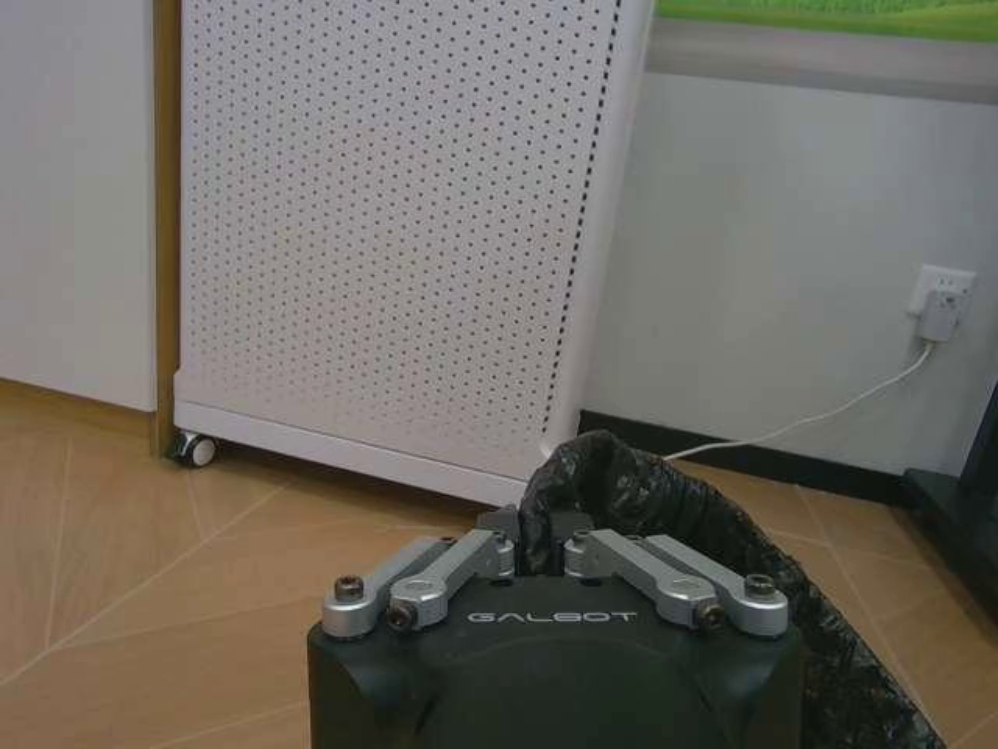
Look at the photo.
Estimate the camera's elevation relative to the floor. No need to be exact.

434 millimetres

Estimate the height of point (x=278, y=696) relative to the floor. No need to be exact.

0 millimetres

